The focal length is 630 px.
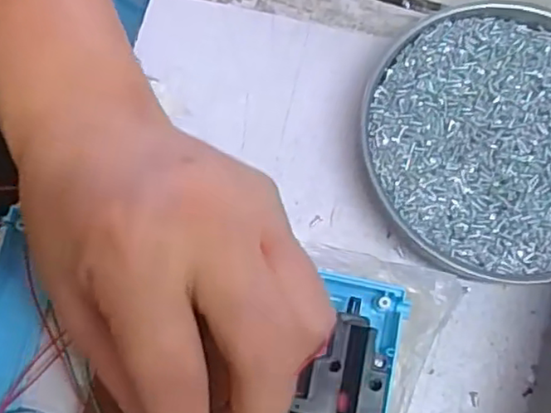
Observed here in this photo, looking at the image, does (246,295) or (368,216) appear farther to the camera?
(368,216)

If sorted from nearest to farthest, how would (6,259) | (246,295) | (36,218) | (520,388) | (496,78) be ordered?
(246,295)
(36,218)
(6,259)
(520,388)
(496,78)

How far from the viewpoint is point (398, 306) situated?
25.1 cm

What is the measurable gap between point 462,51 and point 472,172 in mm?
62

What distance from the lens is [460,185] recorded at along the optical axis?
297 millimetres

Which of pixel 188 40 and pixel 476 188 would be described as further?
pixel 188 40

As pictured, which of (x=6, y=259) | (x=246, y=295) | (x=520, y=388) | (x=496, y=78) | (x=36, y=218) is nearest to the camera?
(x=246, y=295)

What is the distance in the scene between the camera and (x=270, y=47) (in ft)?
1.083

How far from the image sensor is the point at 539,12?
0.315 meters

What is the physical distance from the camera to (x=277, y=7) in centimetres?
33.8

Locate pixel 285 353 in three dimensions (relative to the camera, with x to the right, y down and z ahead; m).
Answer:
(0.003, 0.042, 0.176)

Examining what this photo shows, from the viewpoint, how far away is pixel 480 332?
290mm

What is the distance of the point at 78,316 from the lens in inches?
7.71

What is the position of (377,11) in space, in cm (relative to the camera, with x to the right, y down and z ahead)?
(5.4, -10.3, 33.9)

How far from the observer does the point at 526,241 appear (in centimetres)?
28.7

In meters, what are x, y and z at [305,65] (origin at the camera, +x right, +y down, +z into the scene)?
(0.016, -0.072, 0.327)

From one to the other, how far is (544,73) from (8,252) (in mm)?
259

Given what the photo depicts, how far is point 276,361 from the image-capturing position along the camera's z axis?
17.5cm

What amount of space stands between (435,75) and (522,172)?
0.062m

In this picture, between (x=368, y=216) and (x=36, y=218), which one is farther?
(x=368, y=216)

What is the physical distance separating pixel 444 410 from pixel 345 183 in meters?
0.116

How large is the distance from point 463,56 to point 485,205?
0.247 feet

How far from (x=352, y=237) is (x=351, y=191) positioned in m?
0.023
